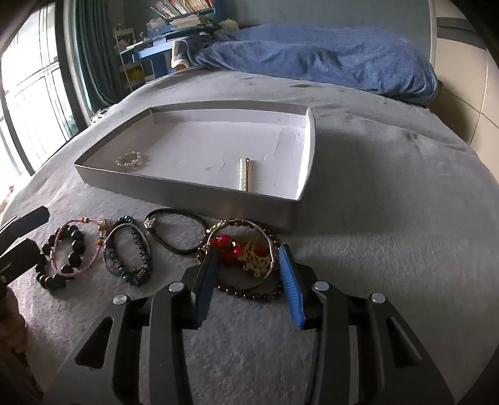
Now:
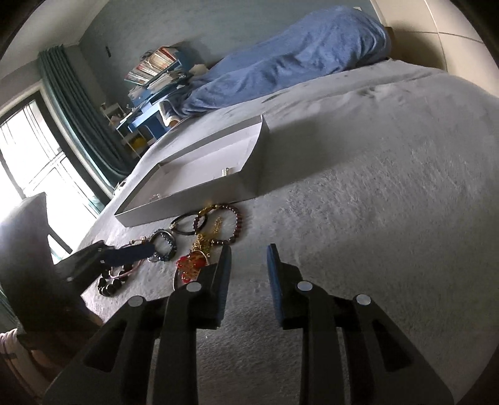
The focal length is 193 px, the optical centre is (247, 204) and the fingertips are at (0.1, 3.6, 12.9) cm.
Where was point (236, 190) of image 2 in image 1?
[269, 214]
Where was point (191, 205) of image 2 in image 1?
[185, 202]
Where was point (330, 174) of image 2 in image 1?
[388, 244]
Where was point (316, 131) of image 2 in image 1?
[366, 162]
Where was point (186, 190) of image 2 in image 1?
[184, 183]
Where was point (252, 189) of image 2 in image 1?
[288, 218]
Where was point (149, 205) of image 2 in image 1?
[121, 175]
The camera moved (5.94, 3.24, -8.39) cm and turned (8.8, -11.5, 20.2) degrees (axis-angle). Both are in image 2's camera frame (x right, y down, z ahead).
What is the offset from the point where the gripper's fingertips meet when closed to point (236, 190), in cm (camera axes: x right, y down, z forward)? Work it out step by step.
Match in image 1: (269, 214)
Lens distortion: small
With the camera's turn undone = (269, 214) rotated by (-8.8, 11.5, -20.2) degrees = (317, 229)
Shift in x = 317 − 236 = 81 px
Pixels from centre = 317 − 247 = 70 px
Depth = (focal length × move right − pixels from centre × move ahead) / shift = (193 × 5.94 − 70 × (-8.39)) / 81 = (1146.42 − (-587.3)) / 81 = 1733.72 / 81 = 21.4 cm
Right of the camera = (x − centre x) × depth / focal length = (236 − 247) × 21.4 / 193 = -1.2 cm
Down from the camera = (y − centre y) × depth / focal length = (190 − 204) × 21.4 / 193 = -1.6 cm
Offset = (right, down, depth) − fingertips = (-1.2, -1.6, 21.4) − (0.1, 3.6, 12.9) = (-1.3, -5.2, 8.5) cm
Between the fingers? no
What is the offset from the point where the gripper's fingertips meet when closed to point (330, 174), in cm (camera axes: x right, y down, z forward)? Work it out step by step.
Match in image 1: (388, 244)
Lens distortion: too large to triangulate
Estimated depth ≈ 17.7 cm
Right of the camera ≈ 8.3 cm
Down from the camera ≈ -2.9 cm
Offset = (right, down, depth) − fingertips = (8.3, -2.9, 17.7) − (0.1, 3.6, 12.9) = (8.2, -6.5, 4.8) cm
Between the fingers? no
